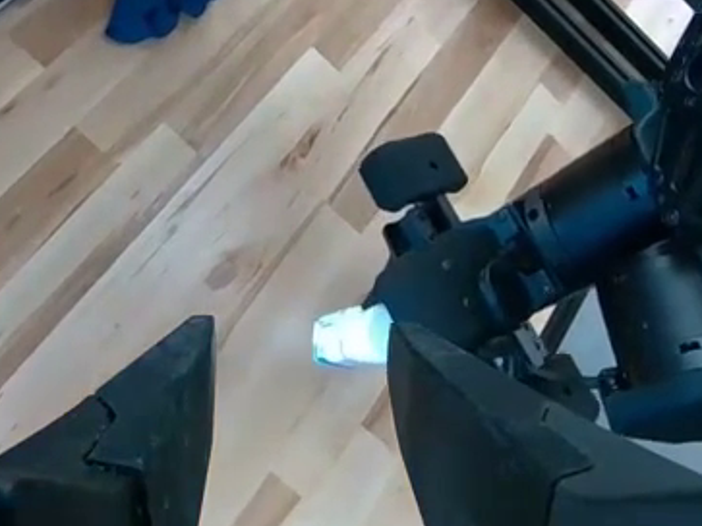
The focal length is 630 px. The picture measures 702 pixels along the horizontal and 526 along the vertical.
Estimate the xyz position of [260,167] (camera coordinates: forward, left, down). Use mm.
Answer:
(491, 73, -76)

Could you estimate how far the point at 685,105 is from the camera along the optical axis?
25.4 centimetres

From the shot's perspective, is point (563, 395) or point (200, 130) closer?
point (563, 395)

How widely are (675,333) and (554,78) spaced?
45.4 centimetres

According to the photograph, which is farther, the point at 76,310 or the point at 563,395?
the point at 76,310

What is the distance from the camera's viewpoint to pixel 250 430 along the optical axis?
0.453 m

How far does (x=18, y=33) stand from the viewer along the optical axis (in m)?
0.420

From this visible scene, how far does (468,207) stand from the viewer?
1.896 feet

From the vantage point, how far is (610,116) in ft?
2.232

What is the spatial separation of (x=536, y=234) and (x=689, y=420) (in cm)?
9.5

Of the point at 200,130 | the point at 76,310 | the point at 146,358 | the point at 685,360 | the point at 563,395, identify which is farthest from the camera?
the point at 200,130

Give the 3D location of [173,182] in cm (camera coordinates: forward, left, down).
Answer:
(45.7, 13.4, -6.0)

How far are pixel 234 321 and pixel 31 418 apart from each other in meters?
0.155

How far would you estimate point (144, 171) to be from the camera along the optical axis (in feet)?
1.469

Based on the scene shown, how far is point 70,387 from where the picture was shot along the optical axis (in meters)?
0.401

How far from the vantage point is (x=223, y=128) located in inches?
18.99

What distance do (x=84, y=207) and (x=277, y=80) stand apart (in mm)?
192

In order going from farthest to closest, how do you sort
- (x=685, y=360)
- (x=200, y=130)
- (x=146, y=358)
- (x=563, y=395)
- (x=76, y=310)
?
(x=200, y=130) → (x=76, y=310) → (x=563, y=395) → (x=685, y=360) → (x=146, y=358)

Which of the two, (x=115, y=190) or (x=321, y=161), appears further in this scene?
(x=321, y=161)

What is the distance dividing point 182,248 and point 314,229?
0.109 m

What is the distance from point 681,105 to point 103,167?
353mm

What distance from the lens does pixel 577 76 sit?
2.199ft

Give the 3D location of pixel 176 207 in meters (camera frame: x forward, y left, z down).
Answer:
(0.455, 0.131, -0.041)
